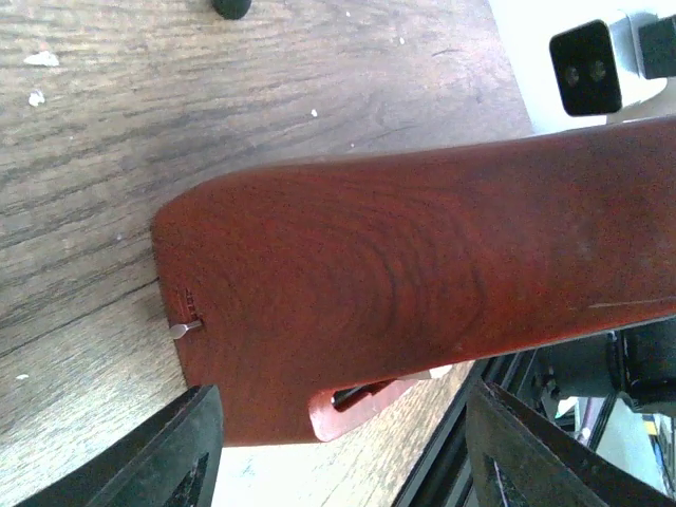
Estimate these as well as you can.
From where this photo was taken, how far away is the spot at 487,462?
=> 3.2in
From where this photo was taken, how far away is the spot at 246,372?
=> 5.7in
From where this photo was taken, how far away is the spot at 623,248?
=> 3.3in
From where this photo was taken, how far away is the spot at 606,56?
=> 7.1in
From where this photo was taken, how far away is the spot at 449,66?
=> 16.5in
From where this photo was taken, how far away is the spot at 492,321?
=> 3.8in
